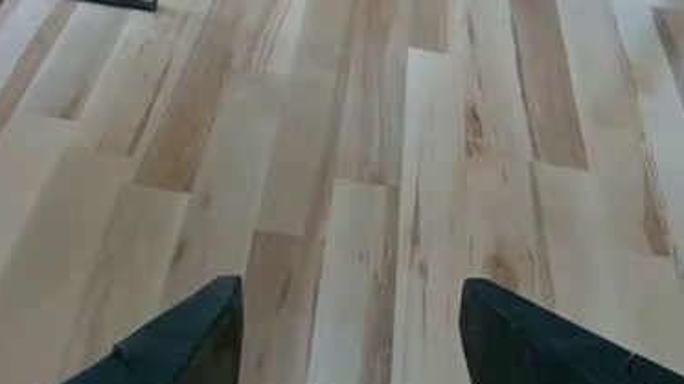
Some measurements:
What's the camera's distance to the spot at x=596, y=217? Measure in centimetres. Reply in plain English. Estimated at 40.5 centimeters.
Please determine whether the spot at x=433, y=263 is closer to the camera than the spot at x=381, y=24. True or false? true
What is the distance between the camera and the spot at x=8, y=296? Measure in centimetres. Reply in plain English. 31.7 centimeters or so.
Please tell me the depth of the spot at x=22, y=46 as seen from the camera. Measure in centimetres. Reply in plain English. Estimated at 43.0 centimeters.
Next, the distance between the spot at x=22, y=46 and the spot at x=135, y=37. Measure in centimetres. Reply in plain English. It comes to 8.1 centimeters.
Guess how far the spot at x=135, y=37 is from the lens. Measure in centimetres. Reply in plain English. I'd estimate 45.2 centimeters.
